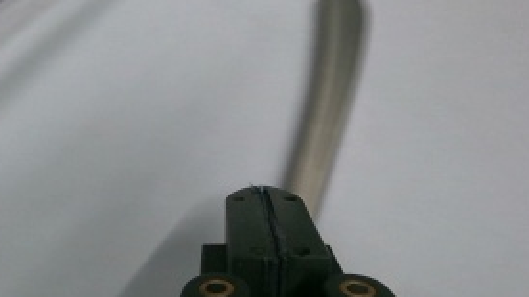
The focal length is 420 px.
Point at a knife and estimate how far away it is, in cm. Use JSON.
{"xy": [322, 110], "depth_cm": 13.9}
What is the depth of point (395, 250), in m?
0.123
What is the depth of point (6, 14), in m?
0.143
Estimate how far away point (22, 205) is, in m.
0.119
